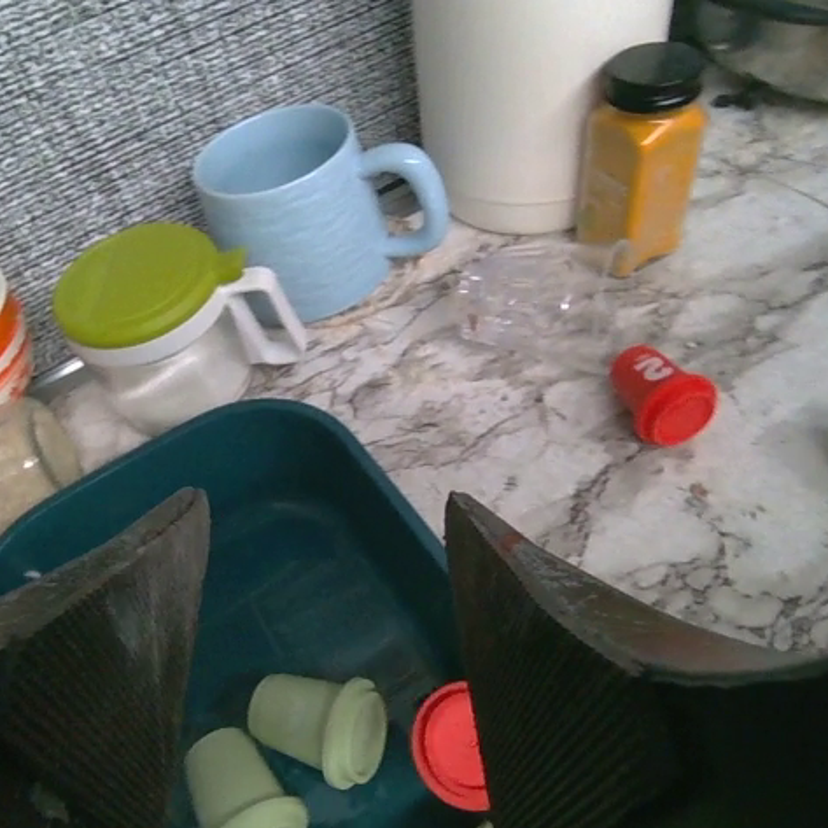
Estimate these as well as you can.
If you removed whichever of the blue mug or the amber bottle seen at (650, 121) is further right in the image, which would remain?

the blue mug

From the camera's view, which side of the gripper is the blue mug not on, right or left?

right

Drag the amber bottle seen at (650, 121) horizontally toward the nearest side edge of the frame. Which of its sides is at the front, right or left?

right

